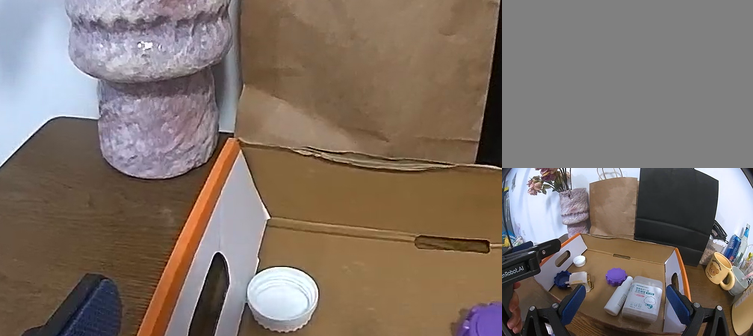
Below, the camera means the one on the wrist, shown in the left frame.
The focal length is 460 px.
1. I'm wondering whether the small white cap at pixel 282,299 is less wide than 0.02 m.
no
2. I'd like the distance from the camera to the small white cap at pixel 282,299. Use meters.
0.252
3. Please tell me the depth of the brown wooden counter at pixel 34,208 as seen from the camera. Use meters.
0.315
